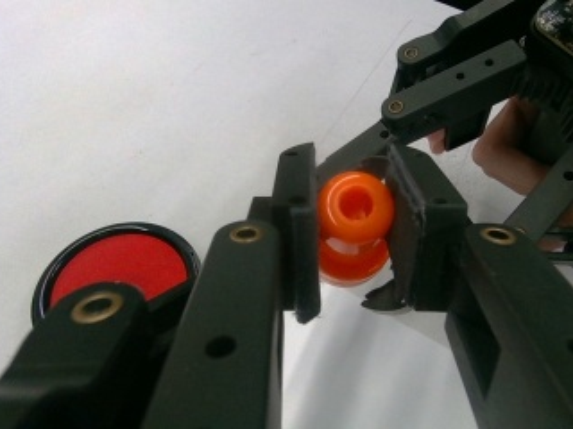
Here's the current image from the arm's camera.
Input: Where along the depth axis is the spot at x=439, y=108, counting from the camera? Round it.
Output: 0.13 m.
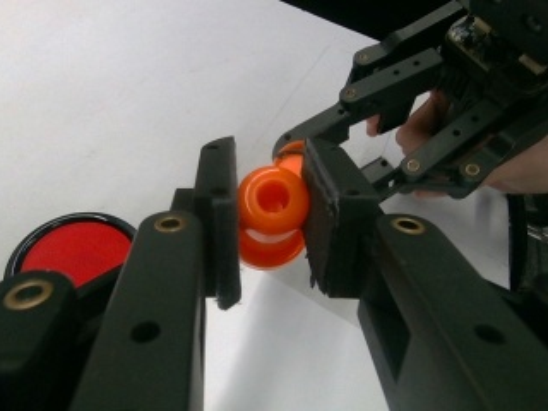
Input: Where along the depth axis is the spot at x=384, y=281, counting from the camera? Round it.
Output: 0.08 m.
